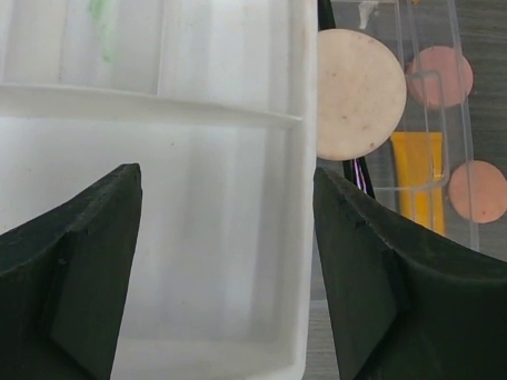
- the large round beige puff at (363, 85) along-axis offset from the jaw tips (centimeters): 14
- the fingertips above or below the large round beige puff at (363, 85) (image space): below
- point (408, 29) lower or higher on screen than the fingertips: higher
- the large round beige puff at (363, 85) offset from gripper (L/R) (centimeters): right by 9
